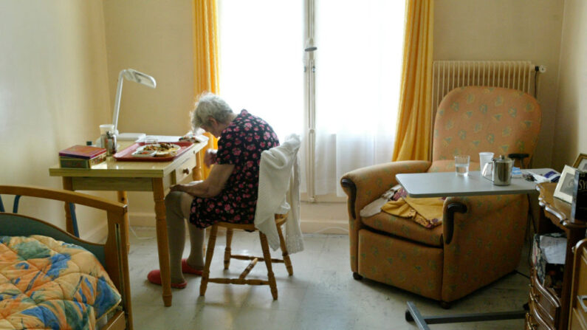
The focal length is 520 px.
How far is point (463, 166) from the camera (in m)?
2.254
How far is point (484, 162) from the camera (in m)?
2.258
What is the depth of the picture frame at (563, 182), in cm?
174.1
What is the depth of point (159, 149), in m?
2.734
